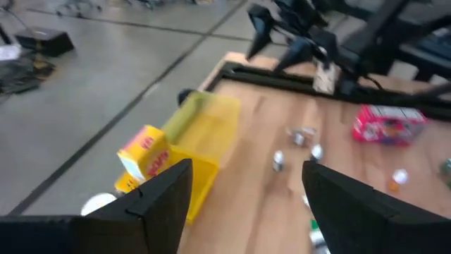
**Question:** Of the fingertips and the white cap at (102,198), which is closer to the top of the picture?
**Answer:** The fingertips.

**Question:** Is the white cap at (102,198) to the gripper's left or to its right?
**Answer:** Left.

